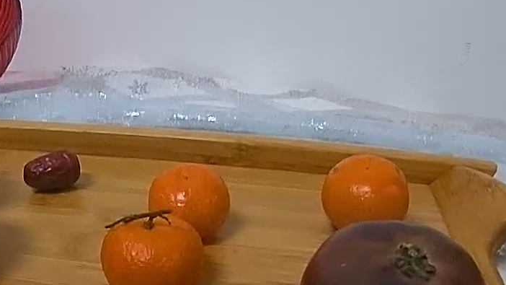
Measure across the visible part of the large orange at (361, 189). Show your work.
True size ≈ 4.0 cm
Edges: (322, 195), (407, 183)
Apparent size = sqrt((407 - 322)^2 + (195 - 183)^2) = 86 px
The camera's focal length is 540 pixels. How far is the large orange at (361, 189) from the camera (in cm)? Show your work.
Distance = focal length * true size / apparent size = 540 * 4.0 / 86 = 25.1 cm
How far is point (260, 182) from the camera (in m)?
0.299
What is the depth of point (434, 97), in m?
0.582
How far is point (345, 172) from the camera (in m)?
0.244
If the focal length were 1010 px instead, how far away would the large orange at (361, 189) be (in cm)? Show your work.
Distance = focal length * true size / apparent size = 1010 * 4.0 / 86 = 47.0 cm
